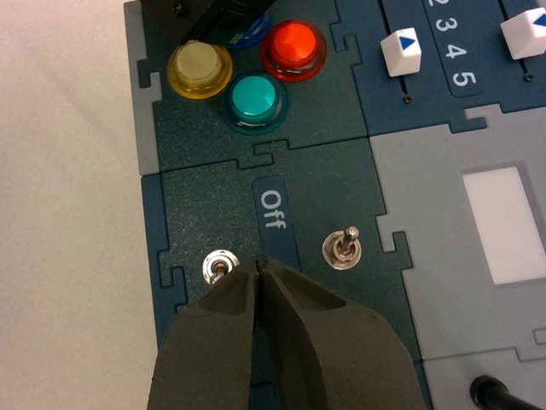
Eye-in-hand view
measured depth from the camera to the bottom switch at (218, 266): 16 cm
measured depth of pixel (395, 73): 18 cm
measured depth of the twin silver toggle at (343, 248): 16 cm
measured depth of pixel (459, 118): 18 cm
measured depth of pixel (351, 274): 16 cm
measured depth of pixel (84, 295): 24 cm
